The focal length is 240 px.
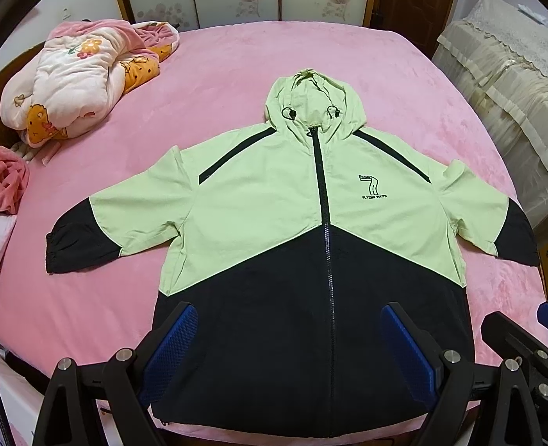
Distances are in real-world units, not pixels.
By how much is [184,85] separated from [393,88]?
2.311ft

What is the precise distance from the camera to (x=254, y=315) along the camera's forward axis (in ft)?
1.129

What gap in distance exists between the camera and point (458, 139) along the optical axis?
51.7 cm

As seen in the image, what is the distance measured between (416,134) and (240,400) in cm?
69.9

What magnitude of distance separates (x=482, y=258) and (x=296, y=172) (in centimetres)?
44.2

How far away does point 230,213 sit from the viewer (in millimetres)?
427

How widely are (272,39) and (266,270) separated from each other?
1.055m

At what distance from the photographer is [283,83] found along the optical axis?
58.6cm

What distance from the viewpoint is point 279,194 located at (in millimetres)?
445

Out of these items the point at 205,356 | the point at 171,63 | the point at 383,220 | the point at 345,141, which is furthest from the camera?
the point at 171,63

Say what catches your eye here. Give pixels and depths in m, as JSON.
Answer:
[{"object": "bed", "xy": [229, 79], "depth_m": 0.690}]

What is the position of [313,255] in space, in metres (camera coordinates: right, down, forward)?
(0.063, 0.052, 0.385)

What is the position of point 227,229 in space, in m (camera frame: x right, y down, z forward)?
(-0.080, 0.011, 0.410)

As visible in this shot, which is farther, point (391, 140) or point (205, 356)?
point (391, 140)

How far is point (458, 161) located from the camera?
43.8 centimetres

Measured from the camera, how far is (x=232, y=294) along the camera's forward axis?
36.1 cm

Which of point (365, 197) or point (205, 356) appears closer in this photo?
point (205, 356)

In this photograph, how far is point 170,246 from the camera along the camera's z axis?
408 millimetres
